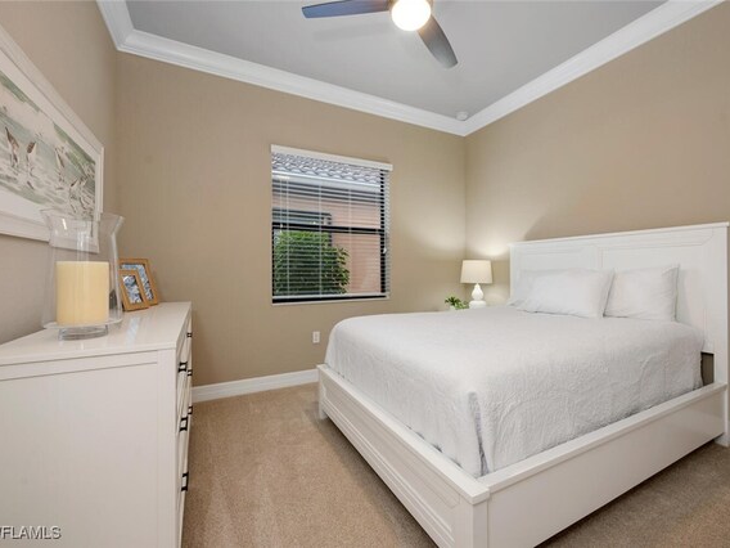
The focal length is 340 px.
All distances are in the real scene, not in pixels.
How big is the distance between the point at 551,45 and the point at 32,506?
12.3 feet

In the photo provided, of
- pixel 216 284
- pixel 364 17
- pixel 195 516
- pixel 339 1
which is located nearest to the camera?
pixel 195 516

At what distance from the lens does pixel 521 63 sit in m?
2.87

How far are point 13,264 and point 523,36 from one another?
10.7 ft

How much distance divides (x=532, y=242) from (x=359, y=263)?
5.59 feet

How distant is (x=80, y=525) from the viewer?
3.20 feet

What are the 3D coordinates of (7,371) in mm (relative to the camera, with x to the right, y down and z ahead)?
(-882, 240, 895)

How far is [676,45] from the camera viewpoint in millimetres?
2216

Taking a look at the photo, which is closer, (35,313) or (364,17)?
(35,313)

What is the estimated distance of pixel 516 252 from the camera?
332 centimetres

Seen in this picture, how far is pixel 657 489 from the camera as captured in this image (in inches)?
61.5

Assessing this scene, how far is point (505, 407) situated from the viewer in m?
1.17

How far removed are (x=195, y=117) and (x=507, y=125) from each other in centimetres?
297

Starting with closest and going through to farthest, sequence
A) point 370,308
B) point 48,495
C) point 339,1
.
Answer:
point 48,495
point 339,1
point 370,308

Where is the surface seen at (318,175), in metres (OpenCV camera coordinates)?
(-0.44, -0.95, 3.33)

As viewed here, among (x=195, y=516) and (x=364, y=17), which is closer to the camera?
(x=195, y=516)

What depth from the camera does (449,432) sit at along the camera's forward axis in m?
1.21

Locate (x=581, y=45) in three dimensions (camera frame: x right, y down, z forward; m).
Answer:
(1.73, -1.81, 2.62)

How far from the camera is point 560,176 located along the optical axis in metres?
2.99

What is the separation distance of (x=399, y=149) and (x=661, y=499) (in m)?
3.39

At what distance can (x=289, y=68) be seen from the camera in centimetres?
303

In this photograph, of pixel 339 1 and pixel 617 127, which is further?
pixel 617 127

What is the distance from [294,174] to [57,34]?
1.81 metres
